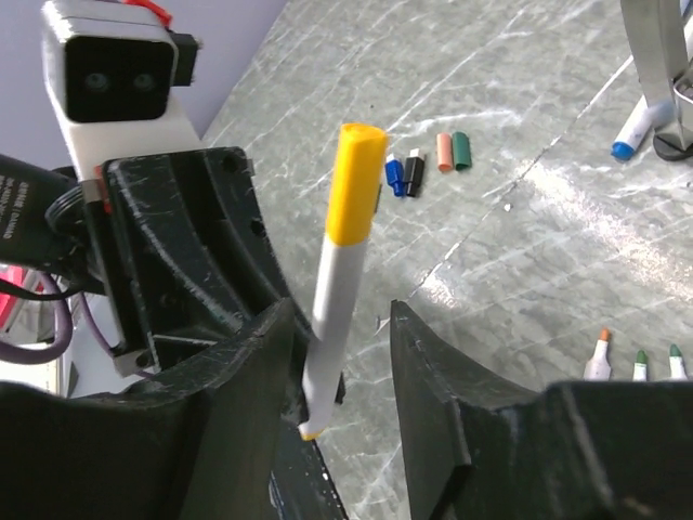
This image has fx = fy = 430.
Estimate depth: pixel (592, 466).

About 3.0 cm.

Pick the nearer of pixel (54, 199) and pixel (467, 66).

Pixel (54, 199), by the look of it.

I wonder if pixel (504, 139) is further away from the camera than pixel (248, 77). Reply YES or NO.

NO

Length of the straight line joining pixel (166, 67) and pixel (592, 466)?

Somewhere around 20.1 cm.

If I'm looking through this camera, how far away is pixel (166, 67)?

It's about 17.9 cm away.

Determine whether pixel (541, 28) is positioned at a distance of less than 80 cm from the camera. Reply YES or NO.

YES

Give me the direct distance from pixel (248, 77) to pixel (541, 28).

Best guess: 45.5 cm.

